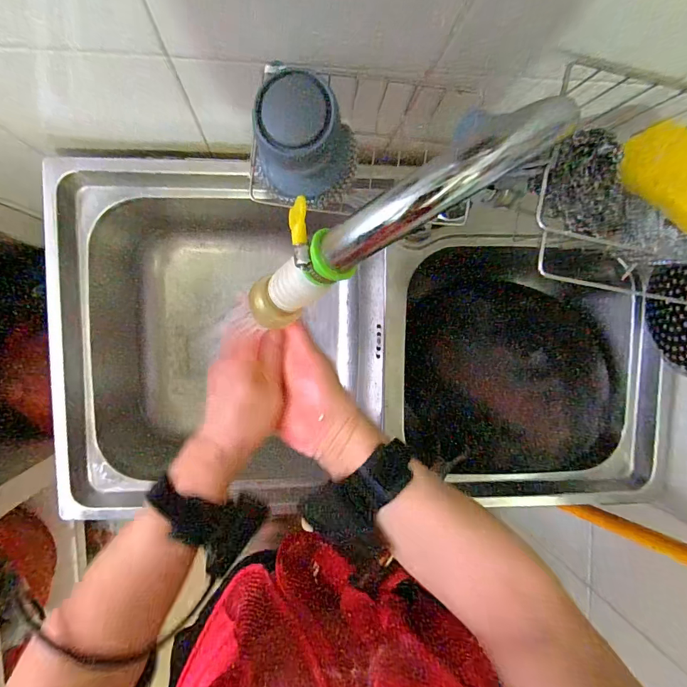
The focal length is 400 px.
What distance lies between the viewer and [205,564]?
1.078ft

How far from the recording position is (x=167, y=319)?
60.5cm

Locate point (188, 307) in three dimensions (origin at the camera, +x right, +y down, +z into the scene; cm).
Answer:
(-24.8, -5.7, 61.8)

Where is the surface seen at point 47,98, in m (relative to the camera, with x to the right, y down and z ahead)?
(-0.322, -0.265, 0.414)

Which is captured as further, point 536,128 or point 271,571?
point 271,571

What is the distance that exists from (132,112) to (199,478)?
17.11 inches

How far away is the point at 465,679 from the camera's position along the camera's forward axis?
0.987 ft

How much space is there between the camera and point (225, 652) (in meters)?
0.391

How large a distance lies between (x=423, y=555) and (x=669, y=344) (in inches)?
14.95

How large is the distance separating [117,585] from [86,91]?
1.630 ft

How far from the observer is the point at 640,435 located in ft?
1.855

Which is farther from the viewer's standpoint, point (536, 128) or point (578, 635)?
point (578, 635)

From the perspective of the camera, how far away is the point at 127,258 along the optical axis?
554 millimetres

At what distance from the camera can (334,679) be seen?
1.042 feet

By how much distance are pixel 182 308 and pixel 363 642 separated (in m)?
0.494

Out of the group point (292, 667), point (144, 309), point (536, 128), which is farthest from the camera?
point (144, 309)

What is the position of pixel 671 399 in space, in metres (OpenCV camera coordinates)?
(0.424, 0.074, 0.558)

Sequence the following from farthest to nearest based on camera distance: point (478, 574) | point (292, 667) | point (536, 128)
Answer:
point (292, 667) > point (478, 574) > point (536, 128)

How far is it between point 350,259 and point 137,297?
0.480m

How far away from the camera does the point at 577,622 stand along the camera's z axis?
27.0 centimetres

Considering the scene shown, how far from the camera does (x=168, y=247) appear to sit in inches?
22.99

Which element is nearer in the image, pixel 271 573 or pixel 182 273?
pixel 271 573
